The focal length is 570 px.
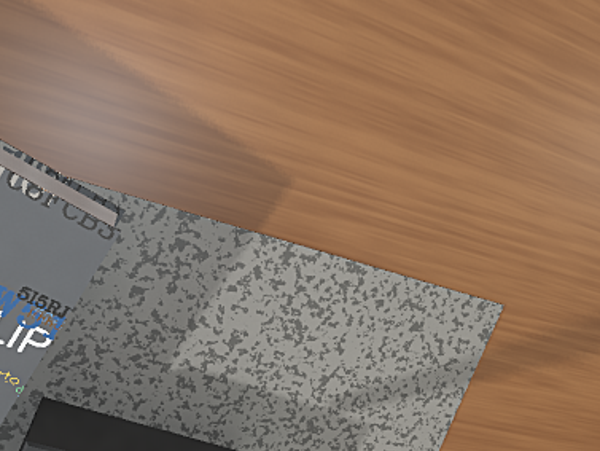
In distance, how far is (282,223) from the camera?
19.4 cm

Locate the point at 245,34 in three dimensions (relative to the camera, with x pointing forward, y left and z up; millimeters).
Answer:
(178, 16, 57)

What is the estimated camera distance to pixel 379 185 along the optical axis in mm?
199

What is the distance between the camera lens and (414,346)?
217mm

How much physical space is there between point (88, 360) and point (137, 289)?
0.097 ft

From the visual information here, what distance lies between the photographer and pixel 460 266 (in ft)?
0.702

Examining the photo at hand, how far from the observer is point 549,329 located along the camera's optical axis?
0.231 metres

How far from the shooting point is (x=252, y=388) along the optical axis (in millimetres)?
205

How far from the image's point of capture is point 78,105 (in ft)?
0.563

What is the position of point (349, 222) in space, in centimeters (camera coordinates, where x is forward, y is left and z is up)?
(19.9, -1.7, 0.1)

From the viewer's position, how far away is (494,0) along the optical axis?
7.59 inches

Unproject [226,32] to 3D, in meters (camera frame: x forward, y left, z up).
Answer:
(0.176, 0.021, 0.057)

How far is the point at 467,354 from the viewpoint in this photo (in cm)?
22.3
